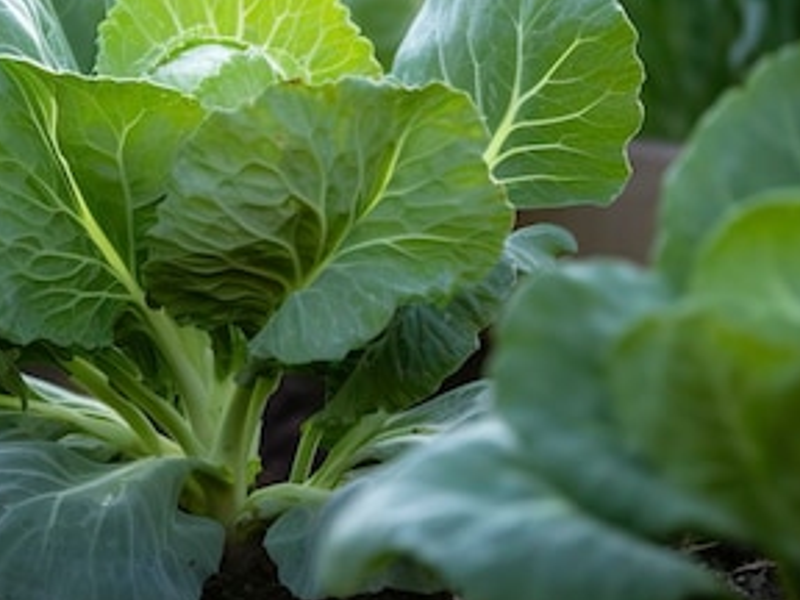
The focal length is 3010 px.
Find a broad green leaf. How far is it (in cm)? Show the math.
Pixel: (501, 543)
Opposite edges: (334, 498), (729, 593)
Size in the image = sqrt((729 - 334)**2 + (593 - 498)**2) = 406 px
Real size ~ 16.3 cm
Distance = focal length * real size / size in the image = 3010 * 16.3 / 406 = 120.8 cm
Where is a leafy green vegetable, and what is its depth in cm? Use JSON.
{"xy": [170, 237], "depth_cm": 144.1}
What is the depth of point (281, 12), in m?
1.514
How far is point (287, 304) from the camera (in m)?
1.459
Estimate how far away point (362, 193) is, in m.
1.438
